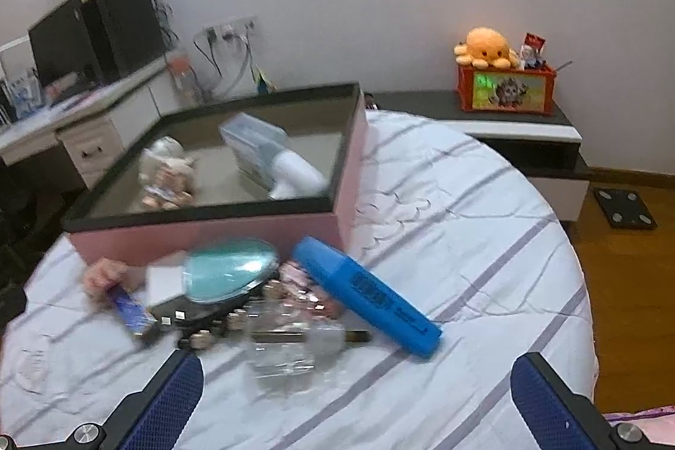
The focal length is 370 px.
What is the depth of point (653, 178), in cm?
133.6
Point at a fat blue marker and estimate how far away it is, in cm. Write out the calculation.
Position in the image: (368, 296)
Endpoints: (297, 244), (437, 350)
Size in the image = √((437 − 297)² + (350 − 244)²) = 176 px
Physical size ≈ 10.7 cm
Distance from the camera = focal length × physical size ÷ size in the image = 370 × 10.7 ÷ 176 = 22.5 cm
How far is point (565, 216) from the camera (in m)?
1.17
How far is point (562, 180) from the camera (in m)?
1.06
